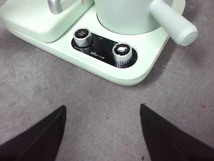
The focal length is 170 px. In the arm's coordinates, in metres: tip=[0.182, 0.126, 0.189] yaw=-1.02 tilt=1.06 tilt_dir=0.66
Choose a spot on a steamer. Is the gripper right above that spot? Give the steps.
Steamer: at (133, 12)
Spot straight below the gripper: (122, 160)
Gap right in the image ≈ 0.040 m
Gap up in the image ≈ 0.195 m
Image right, in the arm's axes = (cos(yaw), sin(yaw)) = (cos(-1.02), sin(-1.02)) = (0.523, -0.852)
Image up, in the arm's axes = (-sin(yaw), cos(yaw)) = (0.852, 0.523)
Move = gap right × image right + gap up × image up = 0.040 × (0.523, -0.852) + 0.195 × (0.852, 0.523) = (0.187, 0.068) m
New position = tip + move = (0.182, 0.126) + (0.187, 0.068) = (0.369, 0.194) m
Length of the move = √(0.187² + 0.068²) = 0.199 m
Lined up (within 0.02 m)? 0.199 ≥ 0.02, so no
